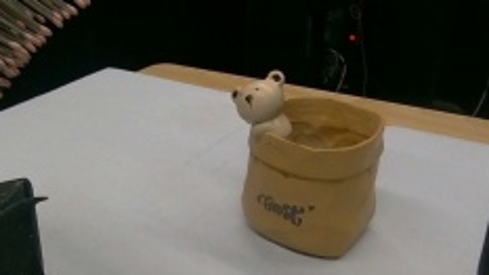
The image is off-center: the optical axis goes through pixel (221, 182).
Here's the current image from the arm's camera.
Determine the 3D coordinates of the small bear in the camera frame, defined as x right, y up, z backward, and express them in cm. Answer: 1.9, 4.6, -25.0
